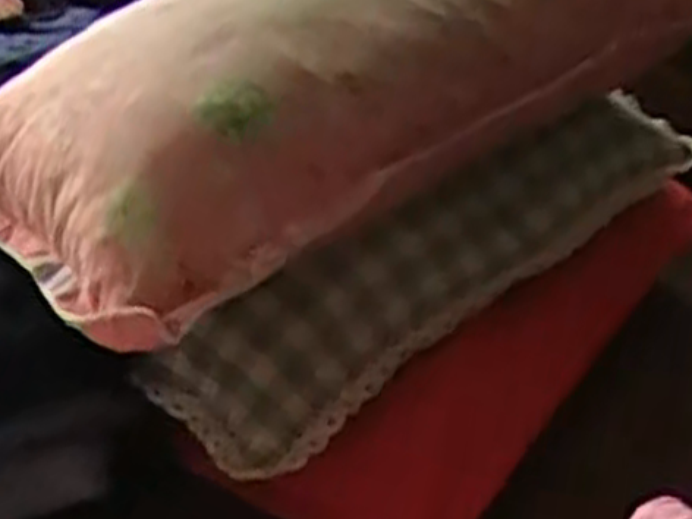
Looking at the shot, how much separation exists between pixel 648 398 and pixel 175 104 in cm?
42.9

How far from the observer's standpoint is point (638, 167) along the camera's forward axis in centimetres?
97.8

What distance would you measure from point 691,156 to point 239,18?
477 mm

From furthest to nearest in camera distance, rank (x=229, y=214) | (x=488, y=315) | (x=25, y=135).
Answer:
(x=488, y=315) → (x=25, y=135) → (x=229, y=214)

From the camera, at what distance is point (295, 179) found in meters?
0.679

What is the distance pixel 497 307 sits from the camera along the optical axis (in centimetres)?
84.4

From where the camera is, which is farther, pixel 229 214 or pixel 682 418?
pixel 682 418

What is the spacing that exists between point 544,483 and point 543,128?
262 millimetres

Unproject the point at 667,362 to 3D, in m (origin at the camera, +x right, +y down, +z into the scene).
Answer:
(0.250, 0.080, 0.899)

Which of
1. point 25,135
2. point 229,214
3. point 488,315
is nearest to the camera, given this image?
point 229,214

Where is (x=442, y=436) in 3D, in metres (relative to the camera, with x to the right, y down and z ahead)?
(0.072, 0.133, 0.862)

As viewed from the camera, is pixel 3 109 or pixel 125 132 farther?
pixel 3 109

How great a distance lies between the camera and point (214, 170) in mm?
659

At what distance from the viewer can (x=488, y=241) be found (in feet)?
2.807

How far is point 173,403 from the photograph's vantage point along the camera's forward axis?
81.1 cm

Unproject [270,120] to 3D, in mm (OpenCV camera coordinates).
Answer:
(-46, -85, 700)

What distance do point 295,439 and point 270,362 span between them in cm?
5.4

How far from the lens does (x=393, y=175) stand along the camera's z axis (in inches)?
28.41

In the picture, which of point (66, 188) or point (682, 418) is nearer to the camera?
point (66, 188)

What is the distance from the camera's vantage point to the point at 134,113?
70.8 cm

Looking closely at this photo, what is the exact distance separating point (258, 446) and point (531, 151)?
0.988 ft

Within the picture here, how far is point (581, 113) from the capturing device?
0.865 m

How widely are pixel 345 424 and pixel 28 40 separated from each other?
504mm
